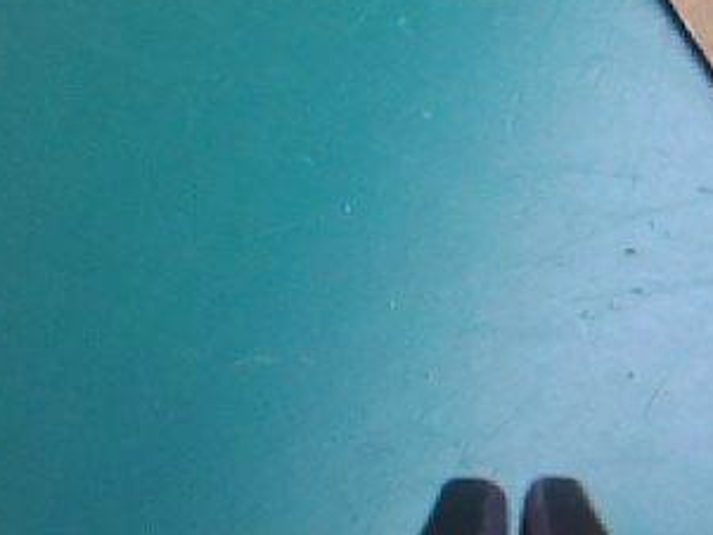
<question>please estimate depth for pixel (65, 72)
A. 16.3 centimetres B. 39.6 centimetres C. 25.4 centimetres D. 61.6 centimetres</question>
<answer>C.</answer>
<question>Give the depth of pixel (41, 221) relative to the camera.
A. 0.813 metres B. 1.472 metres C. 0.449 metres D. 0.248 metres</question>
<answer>D.</answer>
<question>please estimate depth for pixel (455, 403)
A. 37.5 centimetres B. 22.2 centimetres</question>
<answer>B.</answer>
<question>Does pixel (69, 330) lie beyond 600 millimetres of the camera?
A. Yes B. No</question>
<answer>B.</answer>
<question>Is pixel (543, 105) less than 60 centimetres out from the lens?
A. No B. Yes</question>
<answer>B.</answer>
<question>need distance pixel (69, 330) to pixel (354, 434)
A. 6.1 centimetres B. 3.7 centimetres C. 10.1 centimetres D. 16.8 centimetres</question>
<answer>A.</answer>
